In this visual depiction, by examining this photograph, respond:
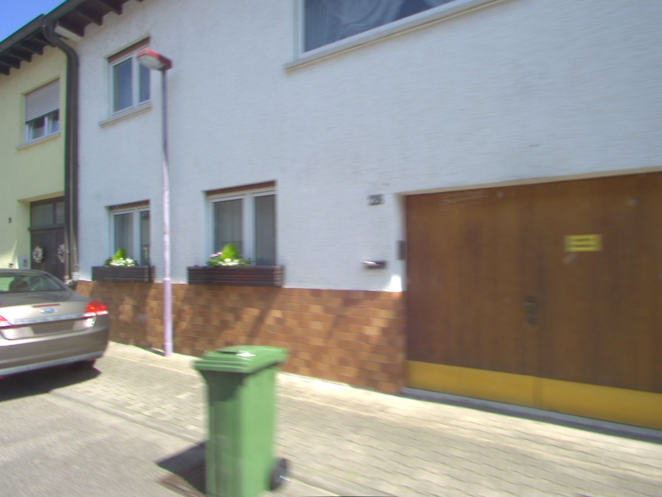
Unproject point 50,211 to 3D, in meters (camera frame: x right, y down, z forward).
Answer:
(-6.73, -0.86, 10.07)

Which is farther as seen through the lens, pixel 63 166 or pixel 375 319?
pixel 63 166

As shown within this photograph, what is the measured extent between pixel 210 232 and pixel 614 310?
17.9ft

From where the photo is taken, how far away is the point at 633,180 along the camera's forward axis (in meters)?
3.58

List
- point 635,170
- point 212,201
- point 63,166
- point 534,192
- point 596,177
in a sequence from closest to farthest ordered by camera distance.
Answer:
point 635,170, point 596,177, point 534,192, point 212,201, point 63,166

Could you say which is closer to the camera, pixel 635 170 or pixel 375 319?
pixel 635 170

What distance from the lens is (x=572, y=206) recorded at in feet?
12.5

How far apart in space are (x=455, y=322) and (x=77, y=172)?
810 cm

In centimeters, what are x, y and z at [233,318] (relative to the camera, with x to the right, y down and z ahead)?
(-142, 99, 601)

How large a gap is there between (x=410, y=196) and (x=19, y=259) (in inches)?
405

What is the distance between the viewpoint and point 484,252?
14.0 ft

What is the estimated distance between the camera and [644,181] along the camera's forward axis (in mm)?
3502

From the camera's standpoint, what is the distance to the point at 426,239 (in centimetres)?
463

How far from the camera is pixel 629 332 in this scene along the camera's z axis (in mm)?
3518

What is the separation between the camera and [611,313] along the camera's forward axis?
360 centimetres

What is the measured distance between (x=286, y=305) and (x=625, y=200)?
391cm

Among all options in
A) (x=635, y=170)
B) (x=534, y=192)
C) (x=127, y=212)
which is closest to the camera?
(x=635, y=170)

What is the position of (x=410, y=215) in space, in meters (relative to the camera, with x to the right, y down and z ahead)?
(0.94, -0.36, 4.74)

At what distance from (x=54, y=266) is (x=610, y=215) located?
36.0 ft

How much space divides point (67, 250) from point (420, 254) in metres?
7.64

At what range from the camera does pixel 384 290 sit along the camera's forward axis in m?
4.62

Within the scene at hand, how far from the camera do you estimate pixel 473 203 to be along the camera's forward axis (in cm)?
435

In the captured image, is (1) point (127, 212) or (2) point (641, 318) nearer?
(2) point (641, 318)
